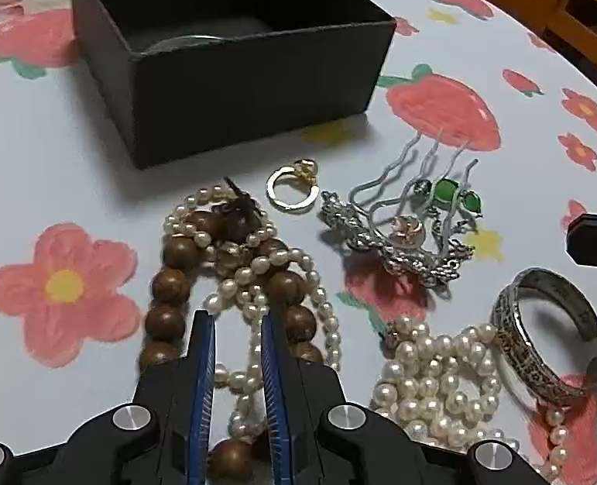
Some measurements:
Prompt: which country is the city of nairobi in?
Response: nairobi is in kenya.

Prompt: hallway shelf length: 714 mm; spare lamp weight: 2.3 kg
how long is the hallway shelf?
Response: 714 mm

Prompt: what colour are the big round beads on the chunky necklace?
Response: the big round beads are brown.

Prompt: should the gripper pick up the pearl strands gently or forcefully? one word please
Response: gently

Prompt: Tell me the distance from the viewpoint to the black box located at <231, 43>. [millimetres]
Response: 165

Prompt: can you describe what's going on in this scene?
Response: a dark gripper is reaching over a table covered with a white cloth that has painted-looking flowers and fruit on it. several pieces of jewellery are spread out, including beaded strands, a ring, a silvery hair comb and a patterned cuff. an open box sits behind them.

